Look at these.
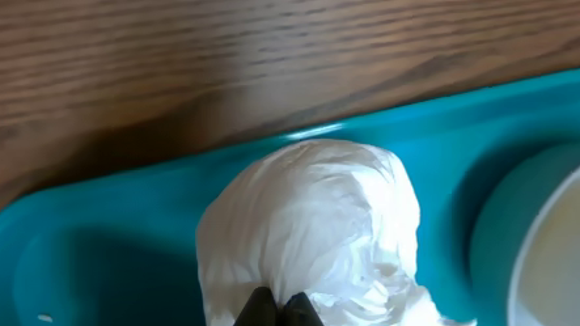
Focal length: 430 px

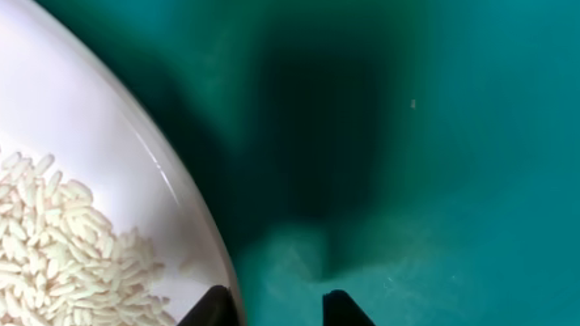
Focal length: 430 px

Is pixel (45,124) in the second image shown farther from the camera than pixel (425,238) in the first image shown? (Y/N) N.
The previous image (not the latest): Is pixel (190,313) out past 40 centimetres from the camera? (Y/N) N.
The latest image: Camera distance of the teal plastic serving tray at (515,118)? 9.2 centimetres.
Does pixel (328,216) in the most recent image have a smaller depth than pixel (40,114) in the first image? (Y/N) Y.
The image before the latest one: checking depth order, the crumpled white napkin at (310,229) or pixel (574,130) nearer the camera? The crumpled white napkin at (310,229).
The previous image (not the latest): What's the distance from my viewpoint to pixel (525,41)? 18.9 centimetres.
